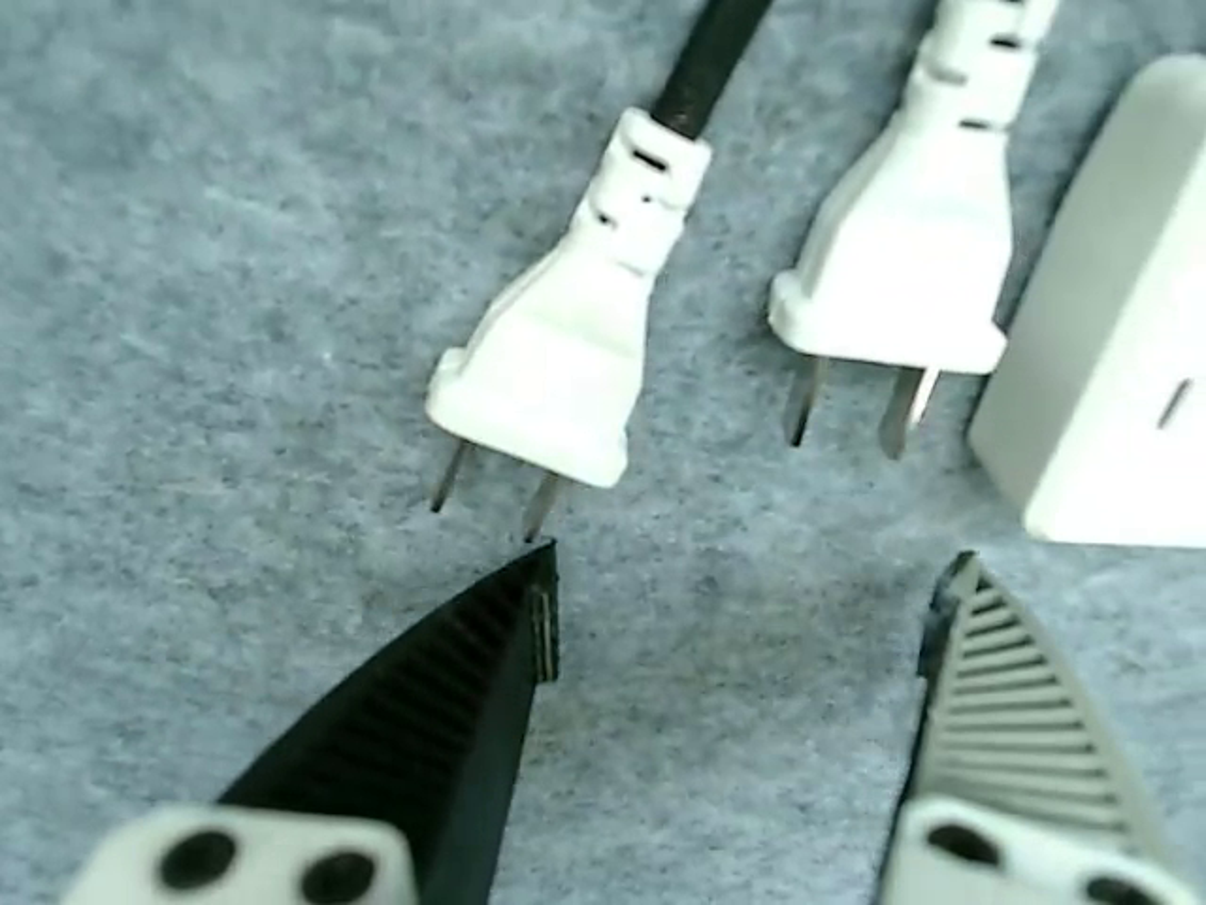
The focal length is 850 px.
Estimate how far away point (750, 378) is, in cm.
10.6
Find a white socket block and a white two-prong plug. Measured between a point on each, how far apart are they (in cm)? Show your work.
White socket block: pixel (1090, 419), depth ≈ 8.6 cm
White two-prong plug: pixel (894, 283), depth ≈ 8.5 cm
Difference across the image ≈ 2.4 cm
Depth difference = 8.6 − 8.5 = 0.1 cm
Straight-line distance = √(difference across the image² + depth difference²) = √(2.4² + 0.1²) = 2.4 cm
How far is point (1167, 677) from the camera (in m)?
0.145
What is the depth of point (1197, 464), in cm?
8.9
